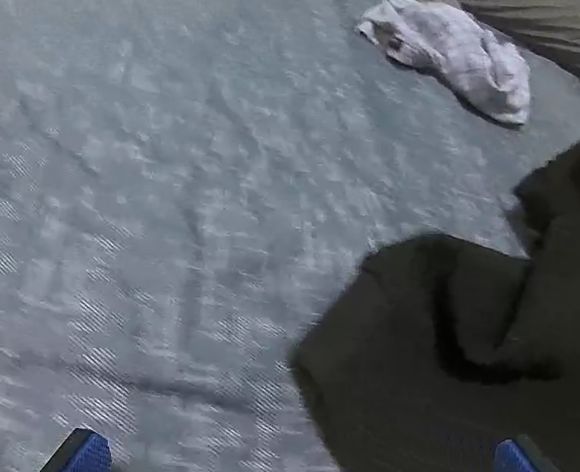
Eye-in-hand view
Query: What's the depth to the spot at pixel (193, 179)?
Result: 22.8 cm
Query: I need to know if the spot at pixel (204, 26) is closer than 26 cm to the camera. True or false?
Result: False
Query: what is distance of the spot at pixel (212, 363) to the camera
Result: 17.3 cm
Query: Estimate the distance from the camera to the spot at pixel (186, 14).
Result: 33.9 cm
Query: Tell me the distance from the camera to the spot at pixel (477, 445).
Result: 18.0 cm
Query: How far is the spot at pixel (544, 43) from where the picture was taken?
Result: 73.2 cm
